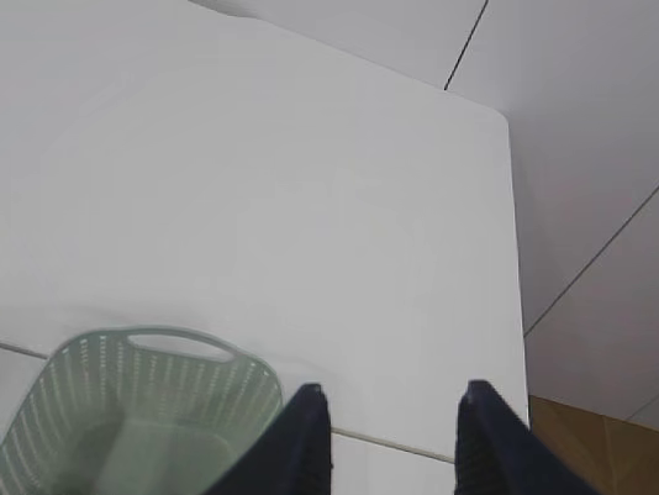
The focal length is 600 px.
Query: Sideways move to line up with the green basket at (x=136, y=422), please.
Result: 19 cm left
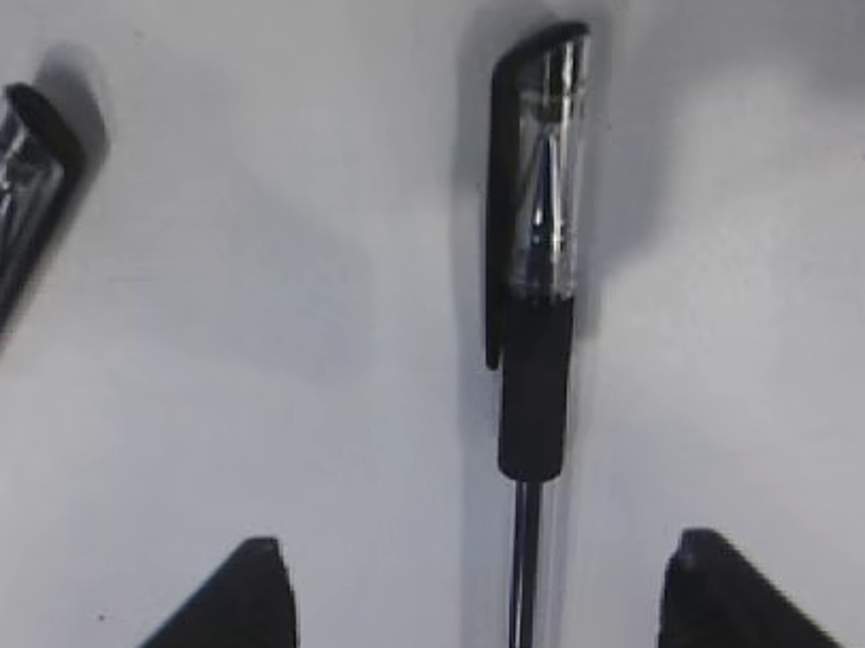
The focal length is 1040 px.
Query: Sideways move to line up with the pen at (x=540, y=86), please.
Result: 1 cm right
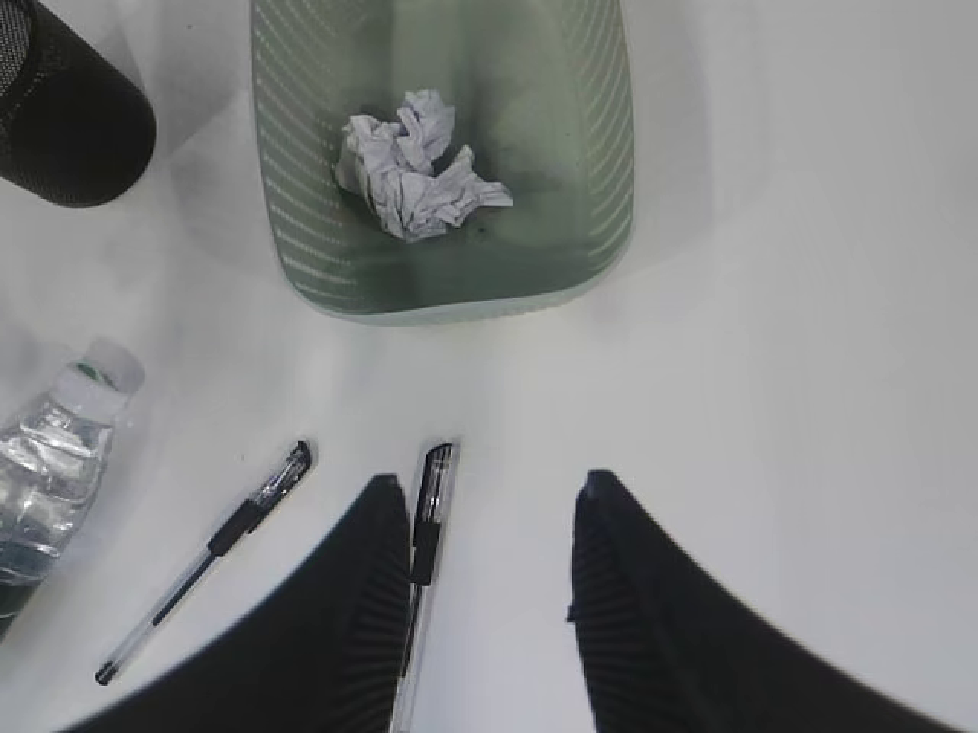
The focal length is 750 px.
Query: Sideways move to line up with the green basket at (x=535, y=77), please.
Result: 3 cm right
